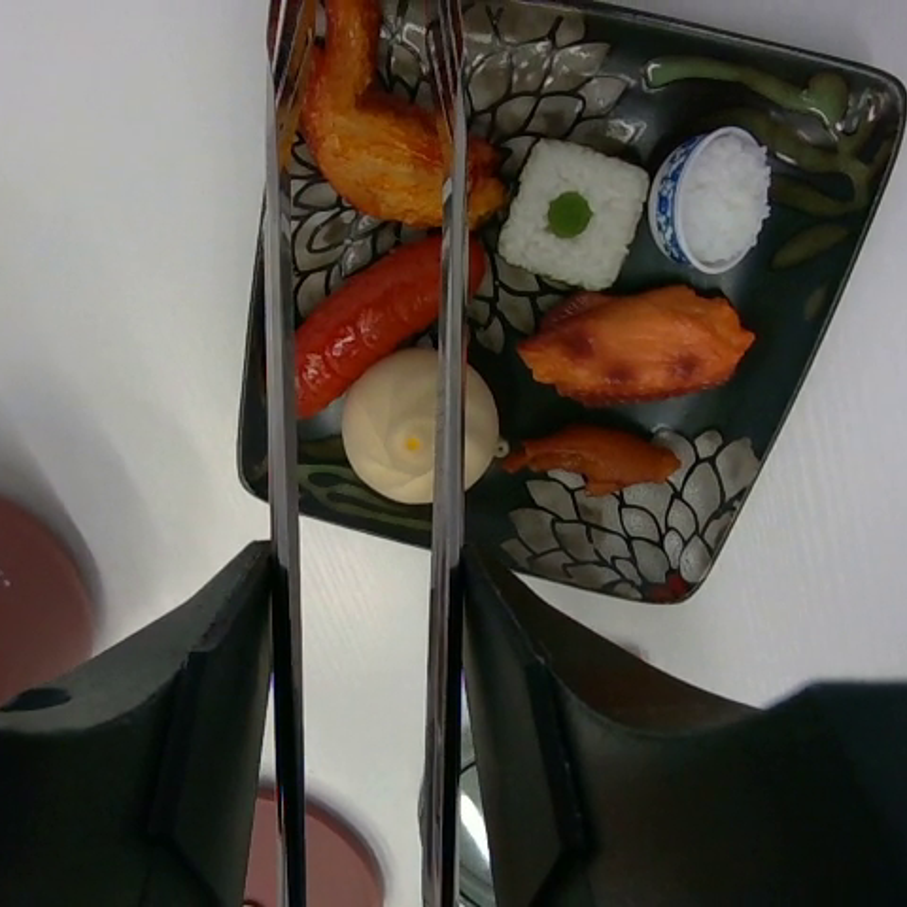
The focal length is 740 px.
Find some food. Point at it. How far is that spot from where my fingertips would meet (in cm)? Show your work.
Where the fingertips would meet: at (365, 558), depth ≈ 14.9 cm
Food: at (579, 206), depth ≈ 23.4 cm
Ahead = object depth − fingertip depth = 23.4 − 14.9 = 8.5 cm
Right of the fingertips ≈ 6.7 cm
Down from the fingertips ≈ -10.0 cm
Distance = √(ahead² + right² + down²) = √(8.5² + 6.7² + (-10.0)²) = 14.7 cm
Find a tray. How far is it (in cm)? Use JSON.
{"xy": [558, 70], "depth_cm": 23.3}
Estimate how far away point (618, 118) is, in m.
0.23
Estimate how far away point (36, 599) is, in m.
0.32
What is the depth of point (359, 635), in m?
0.35
